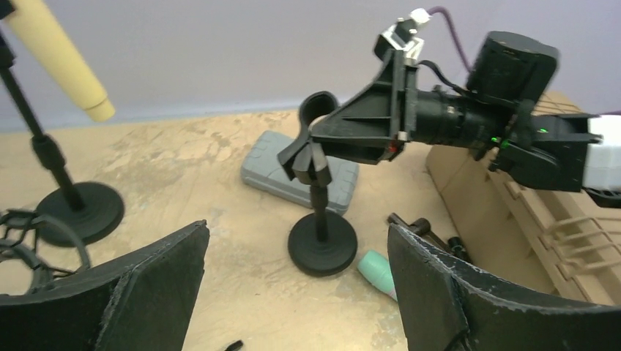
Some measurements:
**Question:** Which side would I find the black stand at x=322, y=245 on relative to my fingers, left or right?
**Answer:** For the black stand at x=322, y=245, it's right.

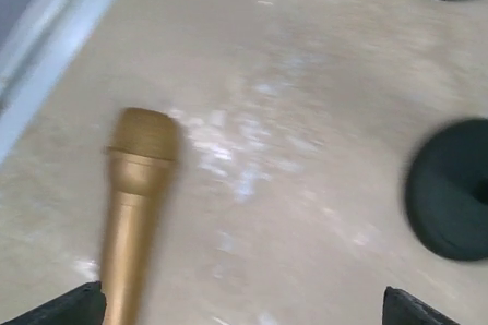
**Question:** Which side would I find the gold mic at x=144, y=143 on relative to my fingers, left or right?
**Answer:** For the gold mic at x=144, y=143, it's left.

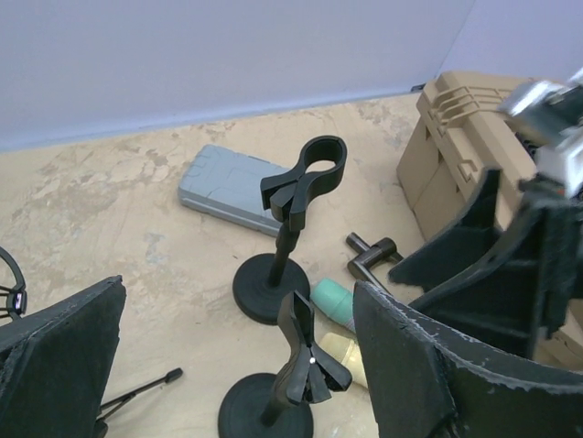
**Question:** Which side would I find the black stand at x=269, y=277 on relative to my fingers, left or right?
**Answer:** For the black stand at x=269, y=277, it's right.

